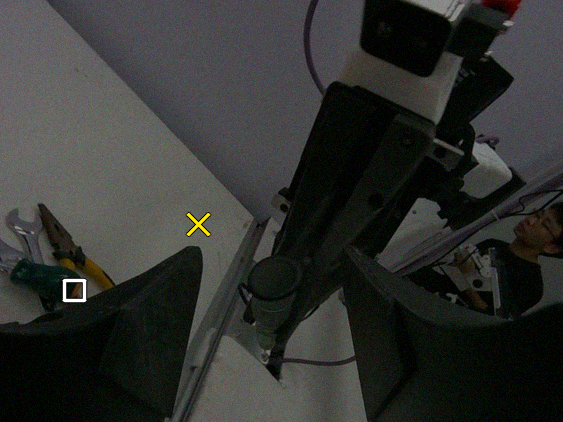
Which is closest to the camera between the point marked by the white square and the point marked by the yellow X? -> The point marked by the white square
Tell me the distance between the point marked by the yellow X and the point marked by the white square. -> About 29.6 cm
